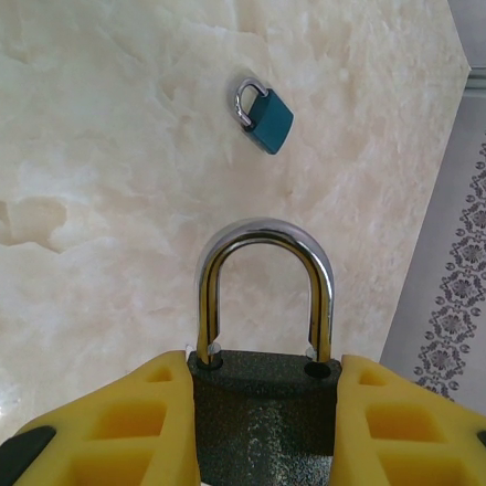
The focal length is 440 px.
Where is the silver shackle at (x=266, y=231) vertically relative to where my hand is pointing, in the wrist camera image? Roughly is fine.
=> Target offset 4 centimetres up.
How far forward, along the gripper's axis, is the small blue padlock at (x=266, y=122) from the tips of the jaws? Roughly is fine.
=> It's 25 centimetres.
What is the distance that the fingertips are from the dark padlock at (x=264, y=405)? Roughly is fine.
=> 2 centimetres away.
